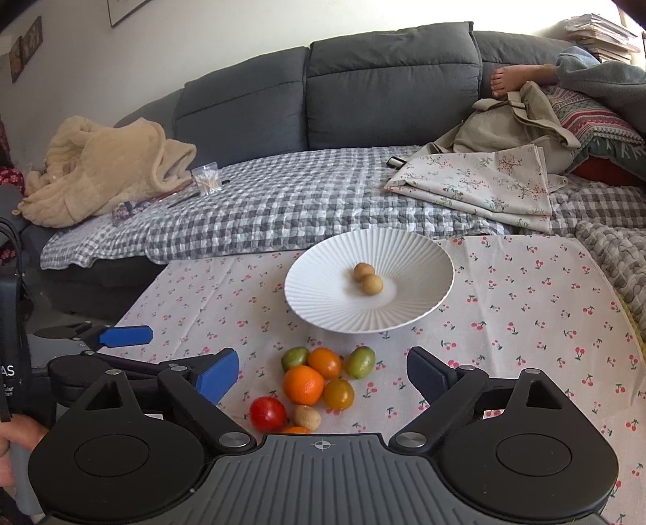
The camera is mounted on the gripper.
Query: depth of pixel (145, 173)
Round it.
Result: ~95 cm
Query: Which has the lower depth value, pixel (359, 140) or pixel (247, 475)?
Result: pixel (247, 475)
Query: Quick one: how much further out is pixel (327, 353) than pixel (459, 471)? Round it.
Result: ~26 cm
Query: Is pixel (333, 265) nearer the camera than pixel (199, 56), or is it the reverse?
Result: pixel (333, 265)
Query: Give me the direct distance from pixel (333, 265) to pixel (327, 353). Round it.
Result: ~16 cm
